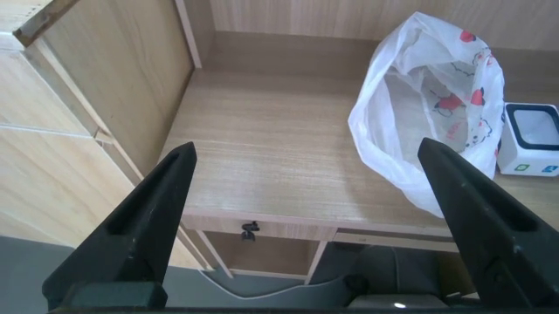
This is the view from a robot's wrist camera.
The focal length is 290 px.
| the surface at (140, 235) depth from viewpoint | 8.2 centimeters |
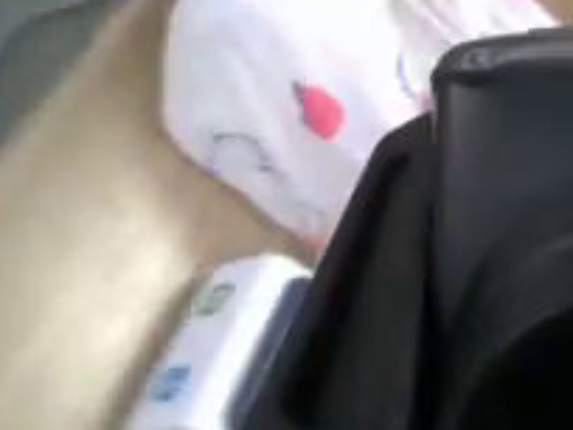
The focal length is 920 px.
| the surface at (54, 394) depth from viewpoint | 41.3 centimeters |
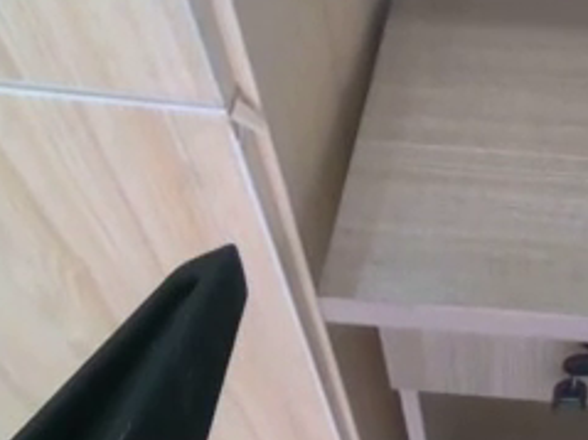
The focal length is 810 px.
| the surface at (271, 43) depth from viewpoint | 47.3 centimeters |
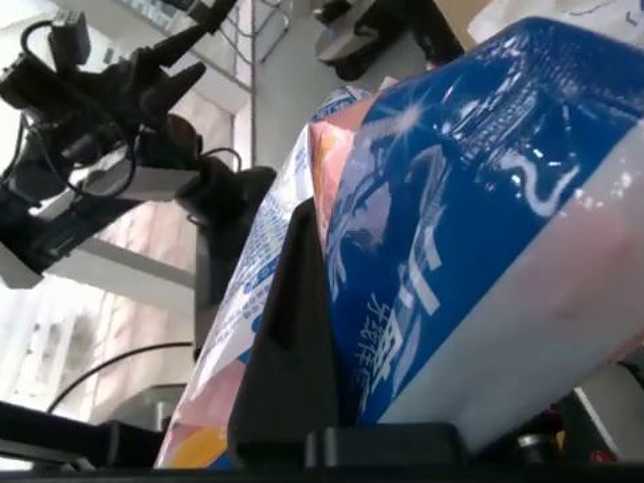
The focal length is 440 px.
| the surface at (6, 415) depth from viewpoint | 29.7 centimeters |
